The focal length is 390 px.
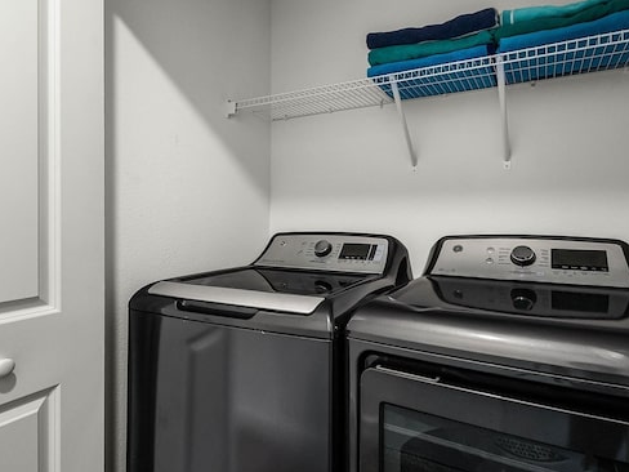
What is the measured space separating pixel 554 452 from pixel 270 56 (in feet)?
6.13

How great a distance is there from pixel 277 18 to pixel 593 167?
5.04ft

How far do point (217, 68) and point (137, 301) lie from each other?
95cm

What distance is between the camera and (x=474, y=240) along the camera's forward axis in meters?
1.32

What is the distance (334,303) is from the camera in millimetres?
942

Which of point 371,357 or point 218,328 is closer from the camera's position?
point 371,357

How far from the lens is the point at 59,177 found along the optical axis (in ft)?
3.26

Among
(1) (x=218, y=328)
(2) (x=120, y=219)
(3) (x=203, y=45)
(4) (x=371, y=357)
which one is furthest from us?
(3) (x=203, y=45)

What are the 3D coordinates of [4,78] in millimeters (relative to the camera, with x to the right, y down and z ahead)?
(-670, -345, 885)

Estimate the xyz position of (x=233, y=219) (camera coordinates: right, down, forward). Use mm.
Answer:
(-339, -72, 1682)

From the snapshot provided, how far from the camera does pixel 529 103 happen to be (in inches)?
51.3

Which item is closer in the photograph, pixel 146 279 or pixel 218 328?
pixel 218 328

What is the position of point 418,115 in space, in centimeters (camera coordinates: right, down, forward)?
(43, -49, 153)

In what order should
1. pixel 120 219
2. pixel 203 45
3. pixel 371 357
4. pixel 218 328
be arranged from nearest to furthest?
pixel 371 357
pixel 218 328
pixel 120 219
pixel 203 45

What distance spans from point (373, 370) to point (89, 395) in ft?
2.51

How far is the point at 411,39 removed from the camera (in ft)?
4.27

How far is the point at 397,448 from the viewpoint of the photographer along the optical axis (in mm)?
844

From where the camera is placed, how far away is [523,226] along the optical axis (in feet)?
4.33

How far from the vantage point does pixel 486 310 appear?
2.72 ft

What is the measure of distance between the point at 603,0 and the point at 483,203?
688mm

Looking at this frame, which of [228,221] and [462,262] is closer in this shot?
[462,262]

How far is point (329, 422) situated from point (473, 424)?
0.32 metres

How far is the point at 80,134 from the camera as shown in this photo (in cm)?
103
